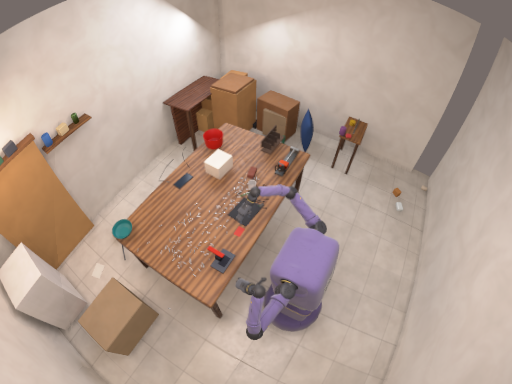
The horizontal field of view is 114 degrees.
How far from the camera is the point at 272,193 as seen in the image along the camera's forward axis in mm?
1661

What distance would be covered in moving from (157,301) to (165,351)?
1.778 feet

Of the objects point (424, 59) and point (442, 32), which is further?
point (424, 59)

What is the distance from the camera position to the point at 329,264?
1.484 metres

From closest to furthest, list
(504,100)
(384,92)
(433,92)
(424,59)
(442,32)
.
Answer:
(504,100) < (442,32) < (424,59) < (433,92) < (384,92)

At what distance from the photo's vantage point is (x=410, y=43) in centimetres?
236.3

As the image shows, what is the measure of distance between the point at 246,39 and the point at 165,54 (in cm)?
131.6

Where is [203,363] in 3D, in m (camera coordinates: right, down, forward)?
(-0.496, 1.621, 2.023)

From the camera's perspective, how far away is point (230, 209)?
2251 millimetres

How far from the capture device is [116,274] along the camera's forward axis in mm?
2539

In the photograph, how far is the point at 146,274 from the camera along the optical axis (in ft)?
8.436

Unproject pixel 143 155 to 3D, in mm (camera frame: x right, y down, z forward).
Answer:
(-1626, -527, 3451)

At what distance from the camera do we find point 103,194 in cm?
301.8

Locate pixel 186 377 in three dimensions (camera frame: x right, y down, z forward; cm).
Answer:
(-65.4, 174.5, 192.1)

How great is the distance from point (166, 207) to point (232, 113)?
6.168ft

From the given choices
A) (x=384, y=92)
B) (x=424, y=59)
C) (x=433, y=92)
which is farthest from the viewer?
(x=384, y=92)

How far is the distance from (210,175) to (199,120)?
180.5cm

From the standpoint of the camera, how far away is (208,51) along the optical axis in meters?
3.654

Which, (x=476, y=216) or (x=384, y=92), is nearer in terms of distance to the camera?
(x=476, y=216)

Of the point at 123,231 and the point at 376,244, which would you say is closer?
the point at 123,231

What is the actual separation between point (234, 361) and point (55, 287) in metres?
1.852

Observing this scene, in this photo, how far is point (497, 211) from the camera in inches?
54.83

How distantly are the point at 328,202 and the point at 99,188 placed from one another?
9.827 ft
